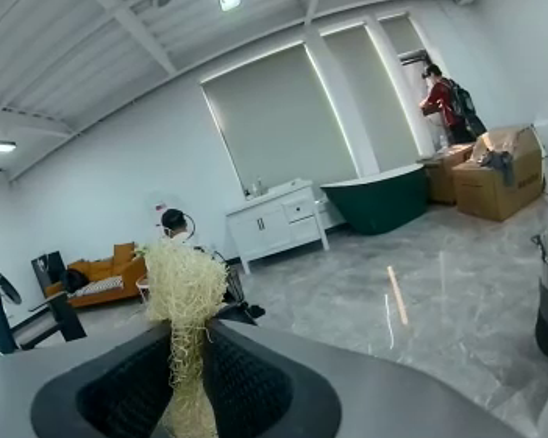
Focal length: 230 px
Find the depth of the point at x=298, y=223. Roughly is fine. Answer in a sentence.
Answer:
Seen from the camera, the point at x=298, y=223 lies at a depth of 265 centimetres.
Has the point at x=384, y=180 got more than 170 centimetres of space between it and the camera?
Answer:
yep
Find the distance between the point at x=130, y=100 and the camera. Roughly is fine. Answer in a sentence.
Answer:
The z-distance from the camera to the point at x=130, y=100 is 256 centimetres.
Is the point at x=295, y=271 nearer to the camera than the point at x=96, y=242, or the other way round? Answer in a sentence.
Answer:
The nearer to the camera, of the point at x=96, y=242 and the point at x=295, y=271, is the point at x=295, y=271.
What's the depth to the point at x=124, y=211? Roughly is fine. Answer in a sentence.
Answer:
The image puts the point at x=124, y=211 at a depth of 297 centimetres.
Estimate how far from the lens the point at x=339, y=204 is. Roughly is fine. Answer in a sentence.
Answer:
The point at x=339, y=204 is at a depth of 270 centimetres.
